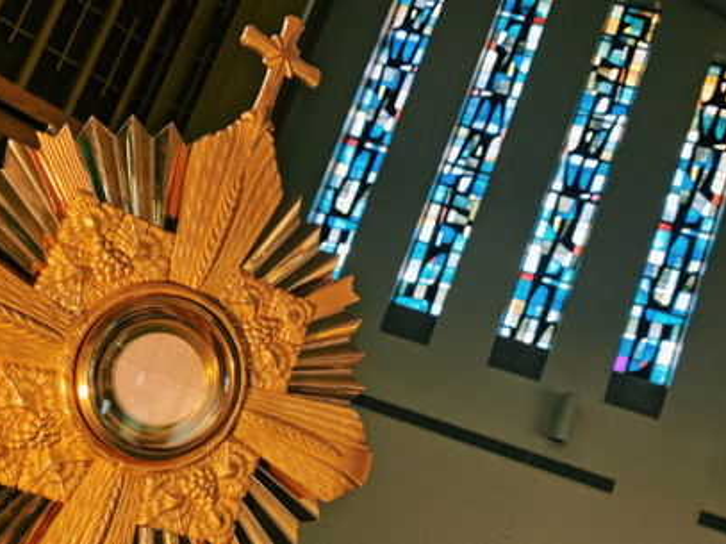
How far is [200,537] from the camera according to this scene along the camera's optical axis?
80.4 inches

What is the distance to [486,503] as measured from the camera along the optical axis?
601 cm

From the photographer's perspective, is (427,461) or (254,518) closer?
(254,518)

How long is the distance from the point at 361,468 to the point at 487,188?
4.41m

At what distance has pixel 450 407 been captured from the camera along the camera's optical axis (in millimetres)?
6158

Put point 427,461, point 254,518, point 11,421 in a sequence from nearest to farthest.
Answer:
point 11,421 → point 254,518 → point 427,461

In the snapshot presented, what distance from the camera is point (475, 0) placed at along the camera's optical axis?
691 centimetres

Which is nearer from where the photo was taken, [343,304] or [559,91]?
[343,304]

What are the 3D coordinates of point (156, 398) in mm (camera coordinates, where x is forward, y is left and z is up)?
(1911, 439, -269)

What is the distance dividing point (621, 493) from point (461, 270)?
71.9 inches

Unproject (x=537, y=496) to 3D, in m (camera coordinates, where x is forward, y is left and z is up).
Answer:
(6.05, -1.15, -1.48)

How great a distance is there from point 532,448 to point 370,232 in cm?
185

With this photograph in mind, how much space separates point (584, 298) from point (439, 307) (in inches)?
39.6

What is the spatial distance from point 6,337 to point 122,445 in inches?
12.8

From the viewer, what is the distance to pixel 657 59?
6848 millimetres

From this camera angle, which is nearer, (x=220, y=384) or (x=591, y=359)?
(x=220, y=384)

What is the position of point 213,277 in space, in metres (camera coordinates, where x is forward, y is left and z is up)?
(2.05, 0.34, -0.01)

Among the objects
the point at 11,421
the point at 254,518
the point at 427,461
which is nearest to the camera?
the point at 11,421

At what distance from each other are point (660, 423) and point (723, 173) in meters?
1.98

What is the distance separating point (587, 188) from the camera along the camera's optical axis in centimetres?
673

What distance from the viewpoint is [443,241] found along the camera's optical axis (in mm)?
6619

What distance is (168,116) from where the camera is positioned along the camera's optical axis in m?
5.38

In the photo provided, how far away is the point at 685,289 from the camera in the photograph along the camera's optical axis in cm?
663
